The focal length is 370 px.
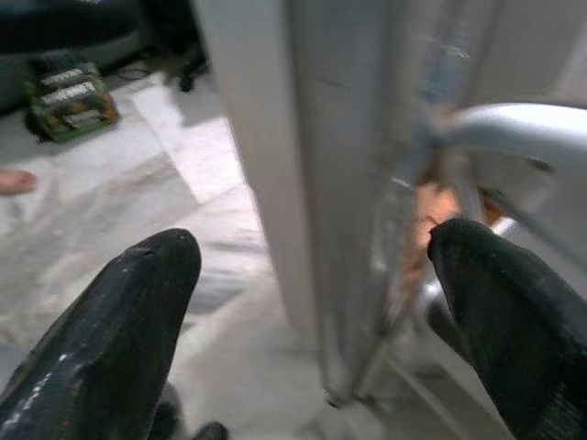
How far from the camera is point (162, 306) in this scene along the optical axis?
76 millimetres

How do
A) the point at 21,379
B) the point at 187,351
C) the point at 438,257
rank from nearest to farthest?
the point at 21,379
the point at 438,257
the point at 187,351

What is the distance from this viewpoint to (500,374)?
0.073 metres

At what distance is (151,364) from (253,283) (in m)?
0.816

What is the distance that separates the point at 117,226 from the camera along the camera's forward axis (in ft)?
3.327

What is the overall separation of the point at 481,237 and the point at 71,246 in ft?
3.666

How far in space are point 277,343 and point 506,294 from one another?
78.8 cm

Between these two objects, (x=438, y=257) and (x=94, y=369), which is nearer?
(x=94, y=369)

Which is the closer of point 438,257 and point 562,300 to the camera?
point 562,300

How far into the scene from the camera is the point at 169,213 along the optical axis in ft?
3.337

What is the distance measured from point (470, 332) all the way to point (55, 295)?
1052 mm

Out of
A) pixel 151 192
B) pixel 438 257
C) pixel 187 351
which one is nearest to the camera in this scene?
pixel 438 257

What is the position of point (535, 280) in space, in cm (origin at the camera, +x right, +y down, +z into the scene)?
(4.4, 1.2, 6.7)

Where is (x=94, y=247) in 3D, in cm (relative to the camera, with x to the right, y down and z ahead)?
(-52.9, 8.1, 98.1)

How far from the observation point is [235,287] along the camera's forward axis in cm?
87.4

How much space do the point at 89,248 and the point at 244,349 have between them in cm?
51.2

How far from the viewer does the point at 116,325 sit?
61 millimetres

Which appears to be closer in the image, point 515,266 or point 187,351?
point 515,266

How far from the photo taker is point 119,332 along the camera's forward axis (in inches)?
2.39

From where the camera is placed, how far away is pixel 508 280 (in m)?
0.069

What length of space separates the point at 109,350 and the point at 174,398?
2.709 ft

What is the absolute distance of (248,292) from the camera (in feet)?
2.837

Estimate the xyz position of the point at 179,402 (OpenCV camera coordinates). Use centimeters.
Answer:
(-23.7, 38.5, 76.3)
